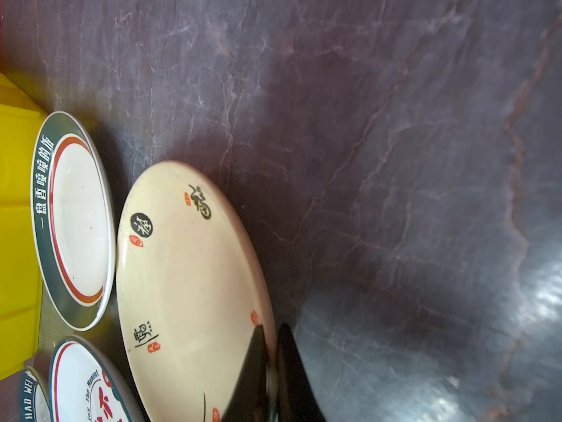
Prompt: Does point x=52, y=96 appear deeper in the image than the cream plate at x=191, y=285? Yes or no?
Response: Yes.

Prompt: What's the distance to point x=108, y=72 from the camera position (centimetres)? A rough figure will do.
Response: Approx. 18 centimetres.

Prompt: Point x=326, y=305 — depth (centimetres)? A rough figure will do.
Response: Approx. 11 centimetres.

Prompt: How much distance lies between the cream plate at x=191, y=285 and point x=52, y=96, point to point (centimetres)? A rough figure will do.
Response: Approx. 27 centimetres.

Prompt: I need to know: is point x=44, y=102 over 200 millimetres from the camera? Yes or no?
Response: Yes.

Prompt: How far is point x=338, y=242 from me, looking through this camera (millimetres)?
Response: Approx. 103 millimetres.

